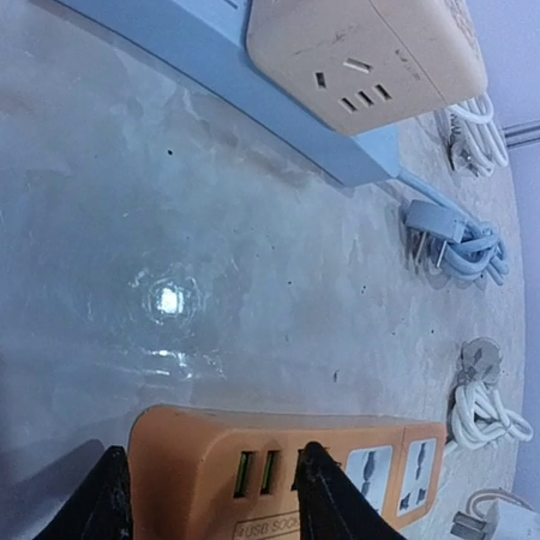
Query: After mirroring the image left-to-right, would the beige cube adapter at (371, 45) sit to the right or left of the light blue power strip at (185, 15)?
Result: left
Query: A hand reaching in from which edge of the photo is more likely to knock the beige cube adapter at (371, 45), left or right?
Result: right
